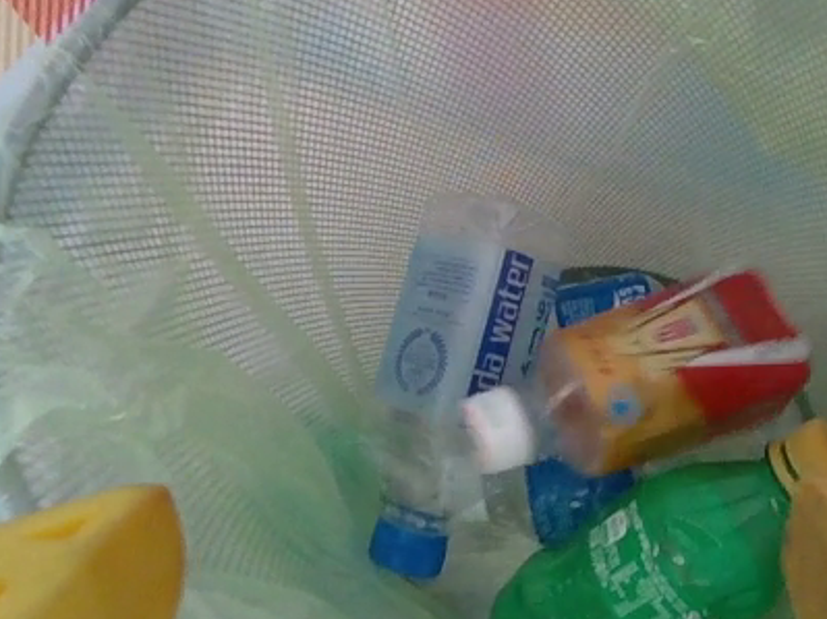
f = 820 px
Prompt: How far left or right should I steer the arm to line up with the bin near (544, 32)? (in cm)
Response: 3 centimeters right

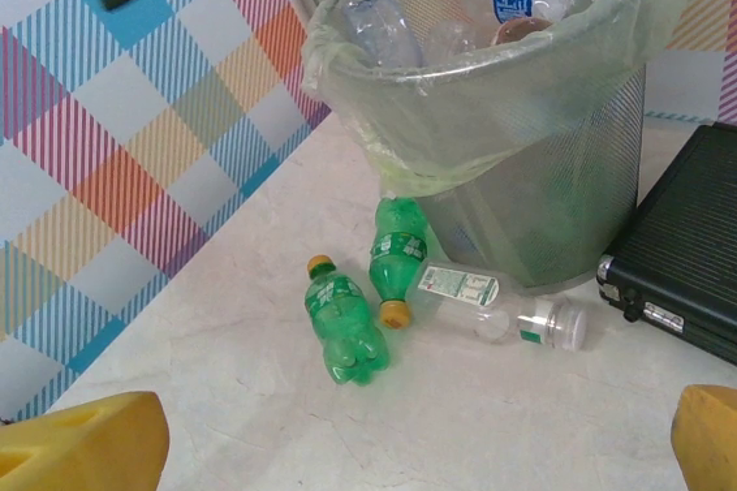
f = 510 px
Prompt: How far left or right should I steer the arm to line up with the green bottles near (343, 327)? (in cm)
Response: 7 centimeters left

